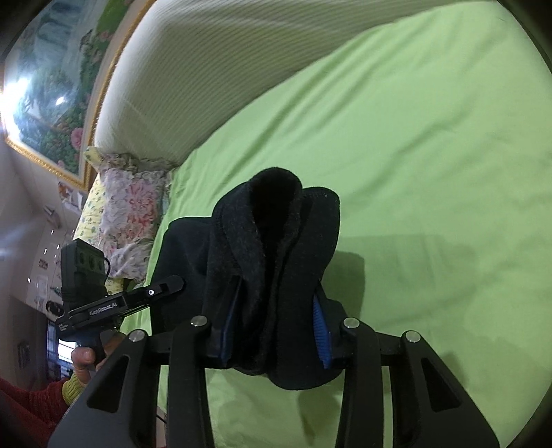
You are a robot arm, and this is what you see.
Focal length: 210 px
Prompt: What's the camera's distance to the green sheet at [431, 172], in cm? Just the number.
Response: 16.2

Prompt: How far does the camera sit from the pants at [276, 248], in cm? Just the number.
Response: 10.9

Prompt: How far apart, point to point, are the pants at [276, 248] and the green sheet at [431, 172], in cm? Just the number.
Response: 17.5

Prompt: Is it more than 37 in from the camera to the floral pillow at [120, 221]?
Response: No.

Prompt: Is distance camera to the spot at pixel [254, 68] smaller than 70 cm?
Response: Yes.

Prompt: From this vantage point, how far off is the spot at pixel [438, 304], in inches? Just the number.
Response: 4.9

